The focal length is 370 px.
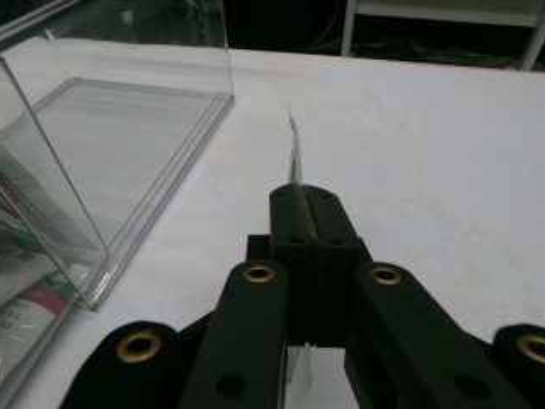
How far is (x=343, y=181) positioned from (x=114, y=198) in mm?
125

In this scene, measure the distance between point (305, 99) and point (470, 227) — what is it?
15.3 centimetres

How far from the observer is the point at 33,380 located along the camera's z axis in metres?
0.143

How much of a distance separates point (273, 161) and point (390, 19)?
6.534ft

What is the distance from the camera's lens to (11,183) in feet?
0.372

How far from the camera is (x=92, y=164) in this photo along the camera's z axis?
14.7 cm

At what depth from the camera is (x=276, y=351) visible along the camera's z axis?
0.053 meters

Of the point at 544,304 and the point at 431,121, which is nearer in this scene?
the point at 544,304

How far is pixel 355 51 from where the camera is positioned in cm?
188.2

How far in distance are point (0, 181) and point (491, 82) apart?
33.2cm

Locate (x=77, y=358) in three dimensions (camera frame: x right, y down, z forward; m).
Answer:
(-0.079, 0.063, 0.149)

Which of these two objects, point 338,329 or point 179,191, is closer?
point 338,329

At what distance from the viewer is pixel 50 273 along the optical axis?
6.21 inches

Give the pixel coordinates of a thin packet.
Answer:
(293, 149)

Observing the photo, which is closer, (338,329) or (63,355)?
(338,329)

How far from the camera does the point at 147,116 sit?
0.586ft

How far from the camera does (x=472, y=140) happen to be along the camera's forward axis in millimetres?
245

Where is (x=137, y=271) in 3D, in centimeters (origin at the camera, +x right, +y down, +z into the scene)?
(-6.5, 3.2, 17.8)
